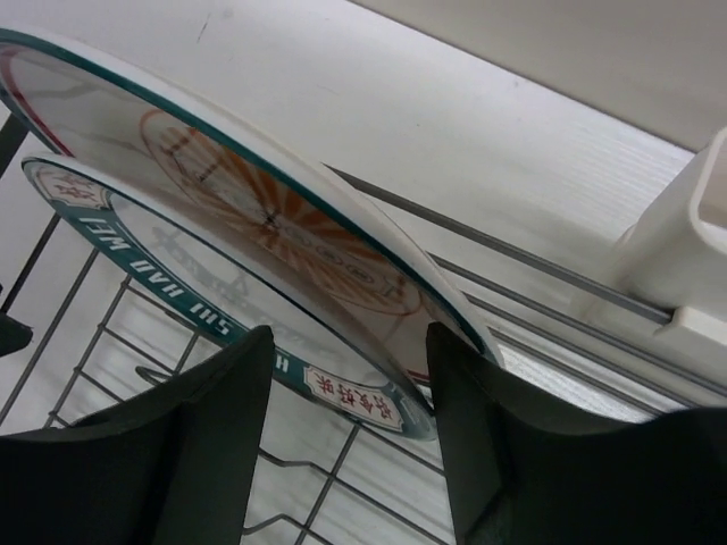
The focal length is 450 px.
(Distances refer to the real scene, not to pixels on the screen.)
> how far apart pixel <425, 159> and pixel <652, 124>
No need to be exact.
I get 5 inches.
> Is pixel <399, 520> in excess of 20 inches from the lens? True or false?
false
> depth from camera for pixel <468, 344>
No need to be exact.
About 5 inches.
> Which of pixel <364, 454> and pixel <475, 454> is at the front, depth-wise?
Should be pixel <475, 454>.
